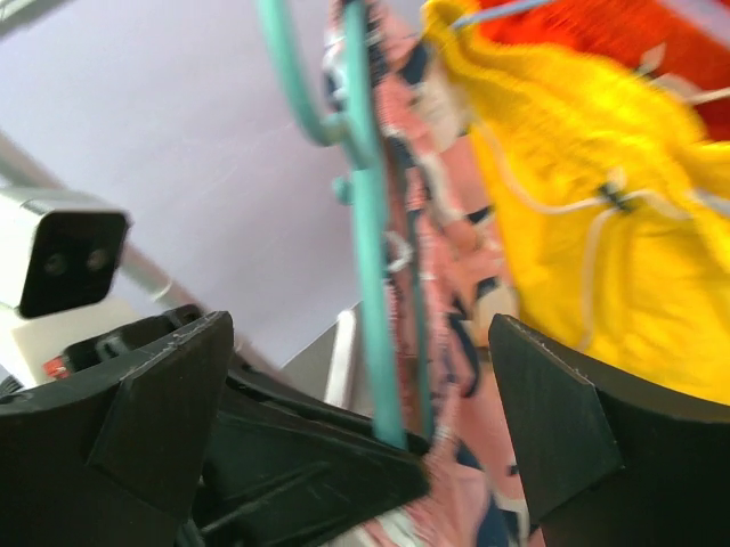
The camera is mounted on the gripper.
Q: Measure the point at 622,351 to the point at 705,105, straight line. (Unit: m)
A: roughly 0.202 metres
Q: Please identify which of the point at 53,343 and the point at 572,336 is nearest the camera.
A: the point at 53,343
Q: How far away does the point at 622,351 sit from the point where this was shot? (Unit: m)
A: roughly 0.359 metres
